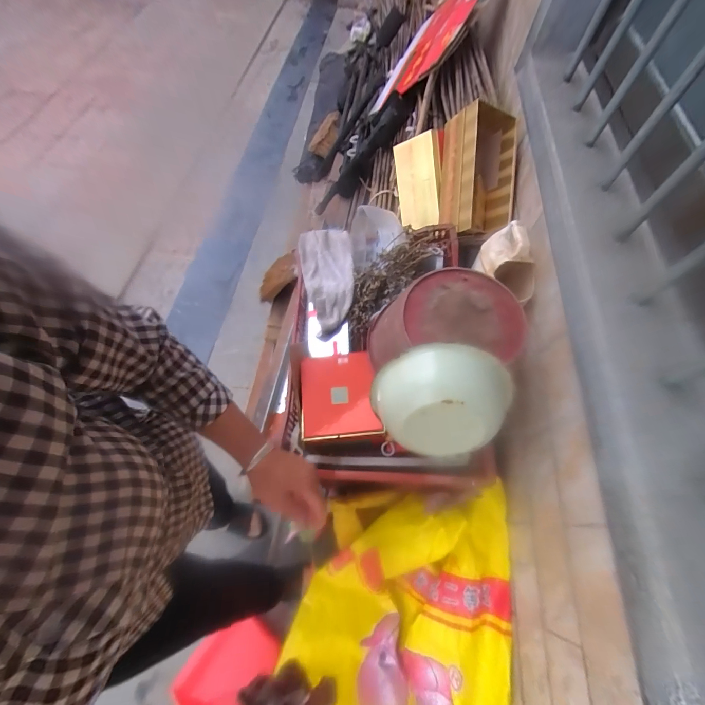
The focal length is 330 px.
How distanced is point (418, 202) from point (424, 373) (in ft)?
1.99

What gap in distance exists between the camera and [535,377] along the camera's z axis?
65.0cm

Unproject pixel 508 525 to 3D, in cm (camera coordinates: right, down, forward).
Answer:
(31.3, 34.7, 66.6)

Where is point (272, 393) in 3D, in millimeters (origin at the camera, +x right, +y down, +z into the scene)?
(-256, 131, 1069)

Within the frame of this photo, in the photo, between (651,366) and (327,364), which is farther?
(327,364)

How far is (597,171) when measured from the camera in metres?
0.63

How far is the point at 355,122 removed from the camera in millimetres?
1230

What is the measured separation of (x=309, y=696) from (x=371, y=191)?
128.0 cm

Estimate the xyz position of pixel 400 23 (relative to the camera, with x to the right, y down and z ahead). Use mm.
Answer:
(194, -1324, 1344)

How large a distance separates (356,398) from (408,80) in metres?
1.19

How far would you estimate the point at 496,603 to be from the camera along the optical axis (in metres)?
0.65

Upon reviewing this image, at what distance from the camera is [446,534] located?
2.041 feet

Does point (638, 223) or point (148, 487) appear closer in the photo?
point (148, 487)

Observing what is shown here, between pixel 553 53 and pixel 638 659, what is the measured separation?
3.881ft

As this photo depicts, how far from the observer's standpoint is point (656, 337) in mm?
476

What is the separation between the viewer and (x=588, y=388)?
50.7 centimetres

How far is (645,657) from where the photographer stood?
355 millimetres

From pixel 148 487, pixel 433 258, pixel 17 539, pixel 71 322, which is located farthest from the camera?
pixel 433 258

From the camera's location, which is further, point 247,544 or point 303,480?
point 247,544

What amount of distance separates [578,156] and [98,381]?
2.904ft

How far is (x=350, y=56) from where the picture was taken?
5.420 ft

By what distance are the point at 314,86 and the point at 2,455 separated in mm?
2689

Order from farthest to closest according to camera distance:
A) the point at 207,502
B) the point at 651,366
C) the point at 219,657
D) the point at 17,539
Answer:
the point at 219,657, the point at 207,502, the point at 651,366, the point at 17,539
